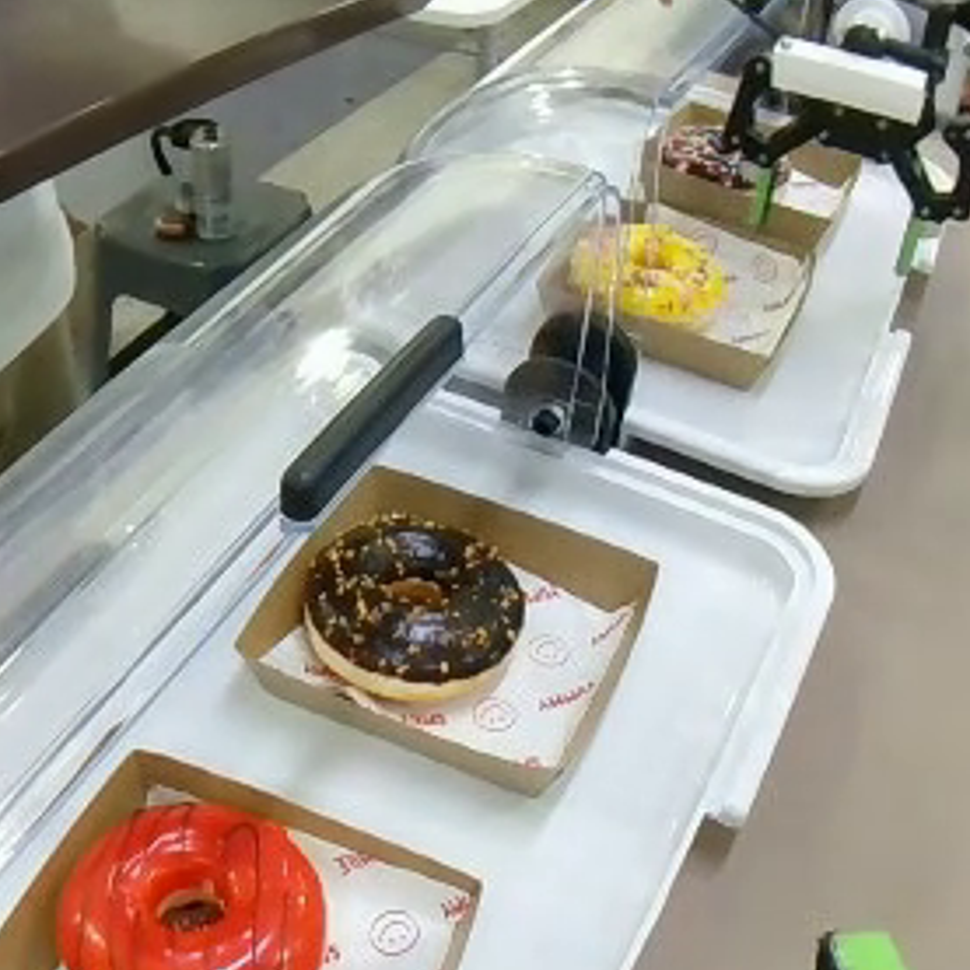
What width must the gripper clear to close on the chocolate donut at column 414, row 611? (Unit: metres) Reply in plain English.
The true width of the chocolate donut at column 414, row 611 is 0.090 m.
What is the distance between the camera and the chocolate donut at column 414, row 611? (Unit: metres) Reply in plain English.
The camera's distance to the chocolate donut at column 414, row 611 comes out to 0.520 m.
